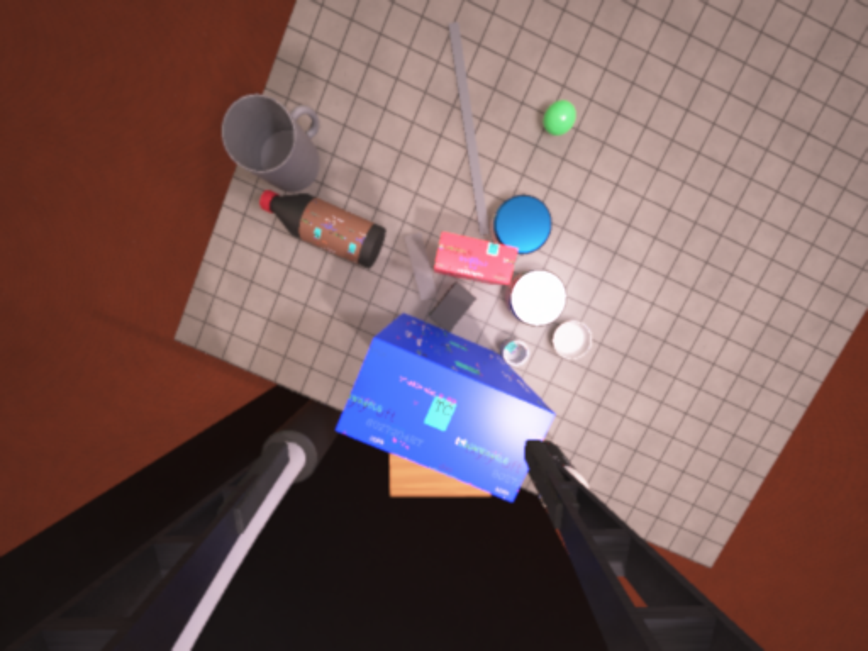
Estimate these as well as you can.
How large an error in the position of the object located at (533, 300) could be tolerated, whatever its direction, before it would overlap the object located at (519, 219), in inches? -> 0.9
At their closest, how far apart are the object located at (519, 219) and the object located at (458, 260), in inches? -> 0.4
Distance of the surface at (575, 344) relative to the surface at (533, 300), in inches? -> 4.3
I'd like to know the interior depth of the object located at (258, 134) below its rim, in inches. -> 3.4
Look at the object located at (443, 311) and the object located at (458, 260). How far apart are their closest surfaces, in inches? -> 0.3
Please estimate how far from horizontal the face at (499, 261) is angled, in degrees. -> 0
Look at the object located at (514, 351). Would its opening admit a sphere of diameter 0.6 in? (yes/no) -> Yes
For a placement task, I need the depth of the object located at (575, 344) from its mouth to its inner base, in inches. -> 0.6
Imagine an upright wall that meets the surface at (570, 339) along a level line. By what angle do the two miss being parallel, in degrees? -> 89
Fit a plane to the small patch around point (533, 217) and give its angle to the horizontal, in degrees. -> 0
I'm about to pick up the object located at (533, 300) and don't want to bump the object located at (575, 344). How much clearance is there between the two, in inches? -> 0.6
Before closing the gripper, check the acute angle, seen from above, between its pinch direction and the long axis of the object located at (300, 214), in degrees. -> 24
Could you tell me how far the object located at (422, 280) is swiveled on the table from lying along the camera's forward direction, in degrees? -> 15
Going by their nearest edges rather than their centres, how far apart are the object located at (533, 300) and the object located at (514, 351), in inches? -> 1.1
